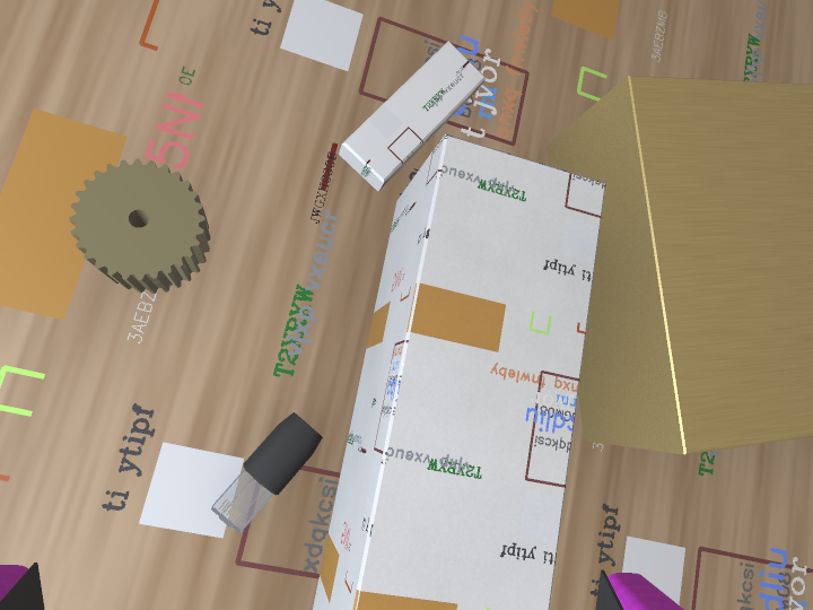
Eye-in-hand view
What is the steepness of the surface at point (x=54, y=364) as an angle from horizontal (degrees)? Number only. 0
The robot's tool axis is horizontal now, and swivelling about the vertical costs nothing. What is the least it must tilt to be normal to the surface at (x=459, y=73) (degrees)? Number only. 90
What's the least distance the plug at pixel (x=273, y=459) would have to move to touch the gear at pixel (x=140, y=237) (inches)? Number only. 2.2
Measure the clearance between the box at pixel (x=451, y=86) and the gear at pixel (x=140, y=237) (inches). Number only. 2.1
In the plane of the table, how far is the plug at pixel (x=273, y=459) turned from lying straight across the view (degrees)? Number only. 49
